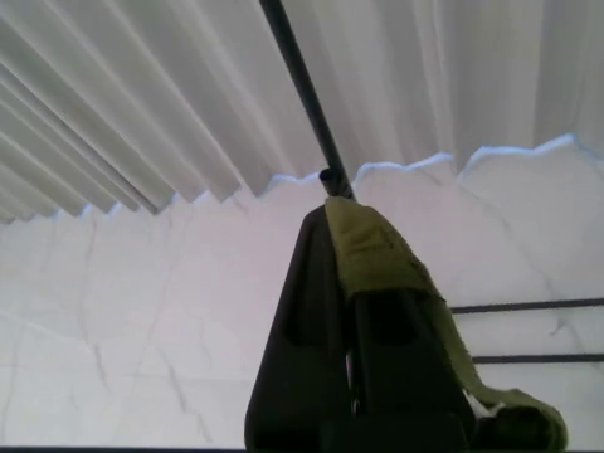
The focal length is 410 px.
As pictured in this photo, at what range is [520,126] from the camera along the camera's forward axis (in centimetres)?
131.8

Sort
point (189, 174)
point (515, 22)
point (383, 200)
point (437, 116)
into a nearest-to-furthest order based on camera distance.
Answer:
point (515, 22), point (437, 116), point (383, 200), point (189, 174)

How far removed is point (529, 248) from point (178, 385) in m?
1.201

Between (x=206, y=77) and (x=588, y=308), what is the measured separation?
1296 mm

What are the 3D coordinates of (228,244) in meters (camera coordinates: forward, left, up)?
(1.632, 0.293, -0.072)

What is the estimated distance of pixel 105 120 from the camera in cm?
147.6

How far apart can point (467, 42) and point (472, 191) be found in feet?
1.625

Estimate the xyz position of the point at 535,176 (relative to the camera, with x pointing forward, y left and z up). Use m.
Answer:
(1.338, -0.768, 0.164)

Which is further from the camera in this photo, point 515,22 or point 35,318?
point 35,318

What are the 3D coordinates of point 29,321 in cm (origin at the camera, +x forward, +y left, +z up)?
(176.3, 119.5, -41.7)

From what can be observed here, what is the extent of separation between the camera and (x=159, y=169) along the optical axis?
168.0 cm

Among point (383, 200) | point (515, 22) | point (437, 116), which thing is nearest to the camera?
point (515, 22)

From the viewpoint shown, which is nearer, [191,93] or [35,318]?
[191,93]

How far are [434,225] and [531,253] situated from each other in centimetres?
29.8

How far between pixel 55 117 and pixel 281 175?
0.877 meters

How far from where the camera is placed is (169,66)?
1.252 meters

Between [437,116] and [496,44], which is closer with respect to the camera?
[496,44]

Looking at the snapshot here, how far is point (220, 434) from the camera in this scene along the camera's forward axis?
1.219 m

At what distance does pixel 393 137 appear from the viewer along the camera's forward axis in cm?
144.2

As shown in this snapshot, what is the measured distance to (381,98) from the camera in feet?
4.288

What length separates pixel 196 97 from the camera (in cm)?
135.9

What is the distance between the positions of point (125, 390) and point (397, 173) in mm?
1257

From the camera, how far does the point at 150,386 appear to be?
139.3cm
